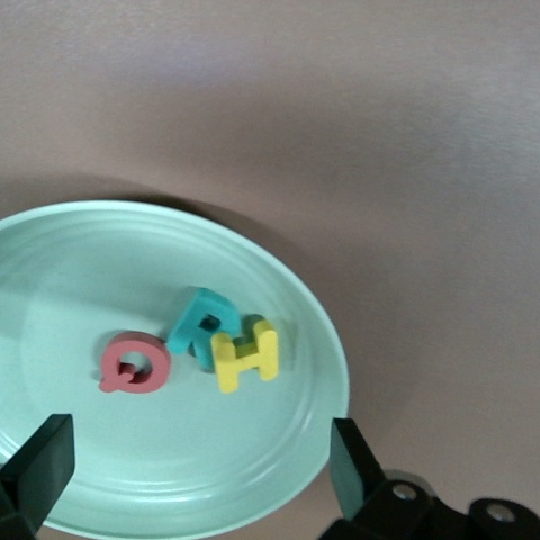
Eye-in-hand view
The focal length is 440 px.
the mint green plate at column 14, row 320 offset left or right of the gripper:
left 9.2 cm
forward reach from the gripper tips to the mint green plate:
4.3 cm
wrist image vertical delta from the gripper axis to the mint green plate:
up 3.7 cm
